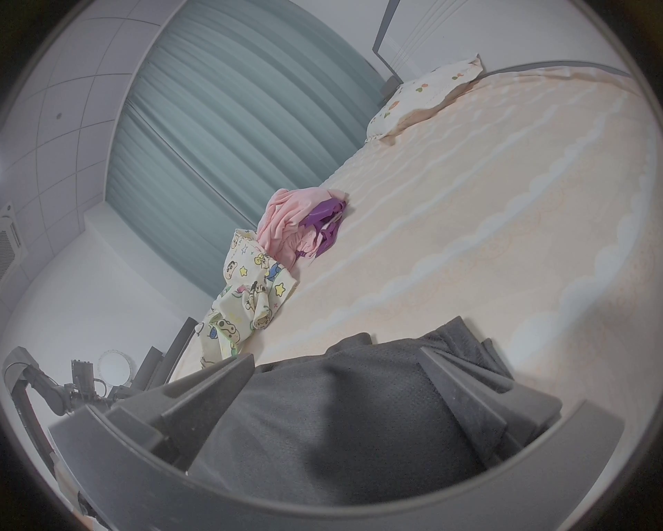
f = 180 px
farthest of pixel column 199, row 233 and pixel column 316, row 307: pixel column 199, row 233
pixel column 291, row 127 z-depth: 1184 millimetres
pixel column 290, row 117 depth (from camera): 1131 millimetres
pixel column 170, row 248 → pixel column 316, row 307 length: 2811 millimetres
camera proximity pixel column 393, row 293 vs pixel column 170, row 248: pixel column 393, row 293
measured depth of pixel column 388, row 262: 158 millimetres
